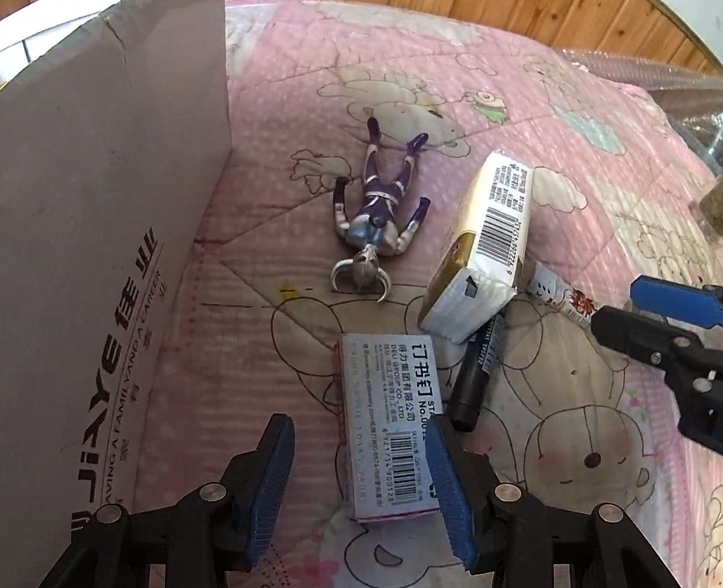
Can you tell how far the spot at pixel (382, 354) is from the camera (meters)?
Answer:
0.130
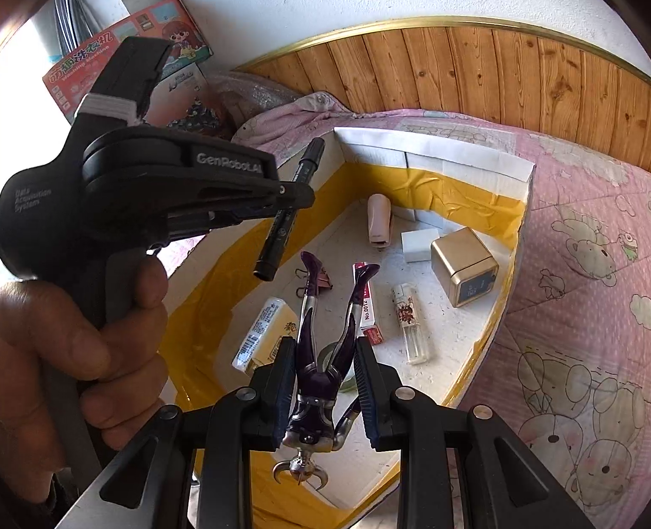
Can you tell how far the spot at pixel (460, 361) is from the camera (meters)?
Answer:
0.198
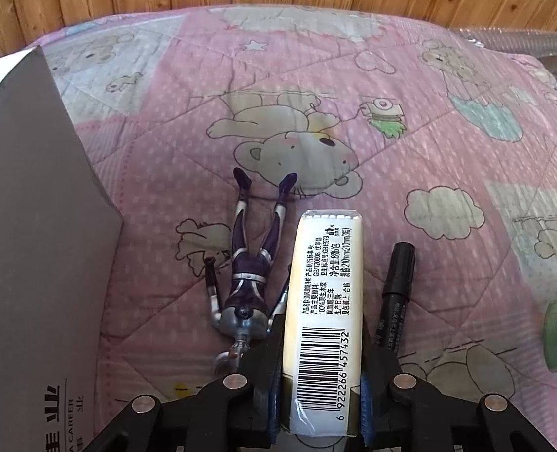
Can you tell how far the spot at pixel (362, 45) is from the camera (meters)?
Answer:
0.307
